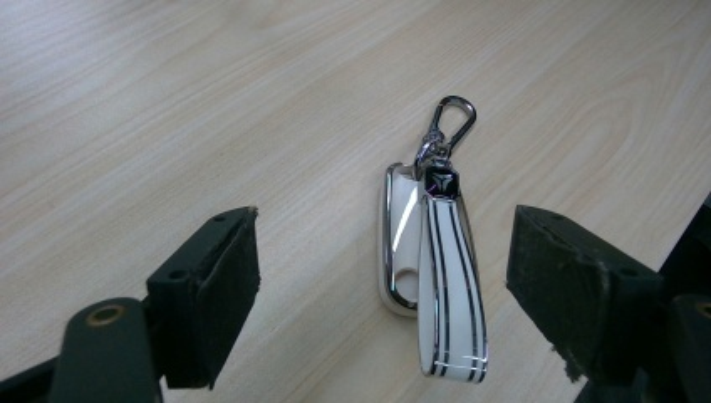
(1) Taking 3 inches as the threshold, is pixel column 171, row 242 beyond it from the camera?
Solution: Yep
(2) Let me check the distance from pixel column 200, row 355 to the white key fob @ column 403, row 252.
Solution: 4.1 inches
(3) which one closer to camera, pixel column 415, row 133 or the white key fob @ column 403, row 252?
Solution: The white key fob @ column 403, row 252
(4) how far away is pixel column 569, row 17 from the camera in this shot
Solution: 9.7 inches
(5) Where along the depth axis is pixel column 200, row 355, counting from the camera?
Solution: 2.7 inches
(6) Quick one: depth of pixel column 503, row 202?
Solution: 7.1 inches
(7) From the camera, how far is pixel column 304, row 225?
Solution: 6.5 inches
